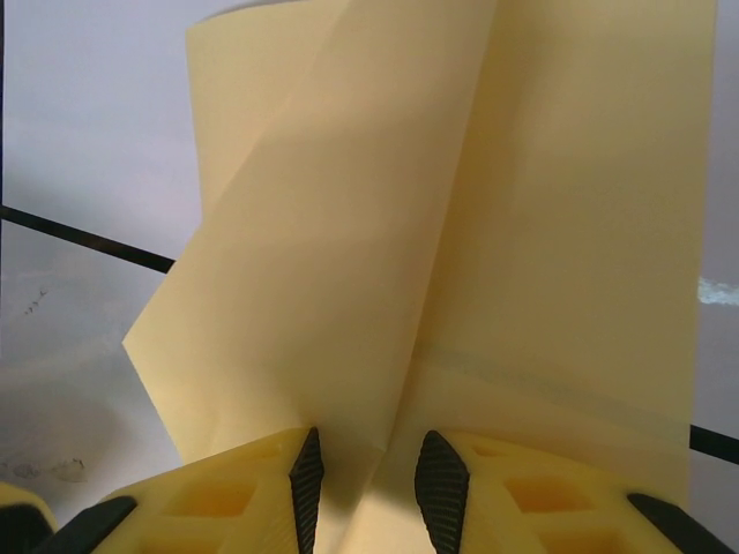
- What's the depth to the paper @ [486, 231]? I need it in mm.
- Approximately 80 mm.
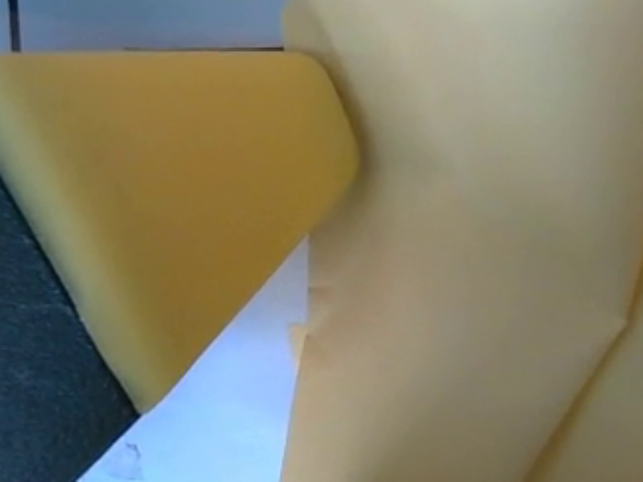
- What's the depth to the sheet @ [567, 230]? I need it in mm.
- Approximately 82 mm.
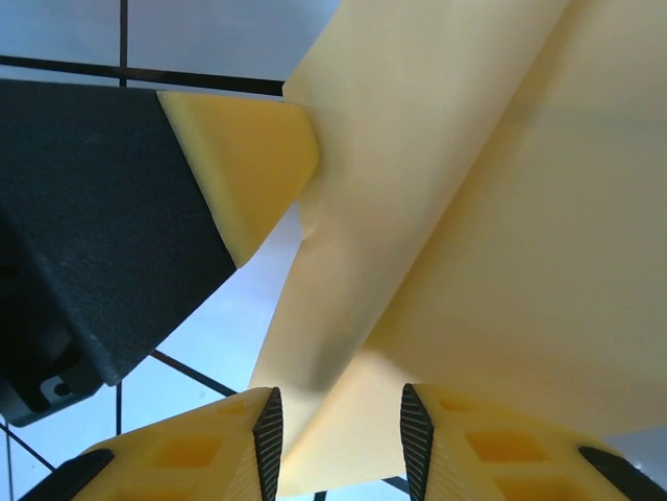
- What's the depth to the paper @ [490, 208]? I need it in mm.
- Approximately 92 mm.
